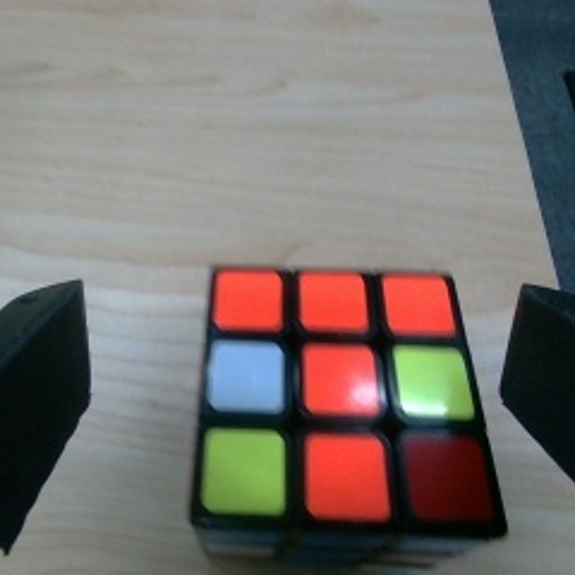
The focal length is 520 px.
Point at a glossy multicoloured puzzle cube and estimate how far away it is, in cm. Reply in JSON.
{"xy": [343, 465], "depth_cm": 9.4}
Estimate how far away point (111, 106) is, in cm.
24.0
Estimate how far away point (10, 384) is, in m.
0.066
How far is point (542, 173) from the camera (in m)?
1.139
